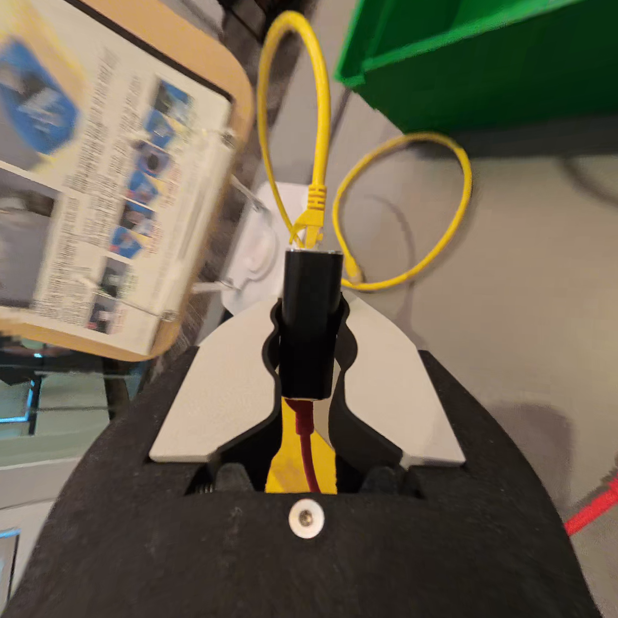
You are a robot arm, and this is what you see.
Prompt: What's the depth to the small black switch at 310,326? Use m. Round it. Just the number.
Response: 0.11

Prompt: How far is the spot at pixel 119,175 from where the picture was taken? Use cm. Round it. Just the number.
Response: 28

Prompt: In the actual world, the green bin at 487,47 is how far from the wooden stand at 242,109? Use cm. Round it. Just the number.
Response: 22

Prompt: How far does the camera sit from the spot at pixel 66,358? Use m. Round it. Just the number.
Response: 3.72

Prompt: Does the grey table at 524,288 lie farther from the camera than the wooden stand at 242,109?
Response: no

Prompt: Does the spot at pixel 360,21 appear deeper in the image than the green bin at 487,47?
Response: yes

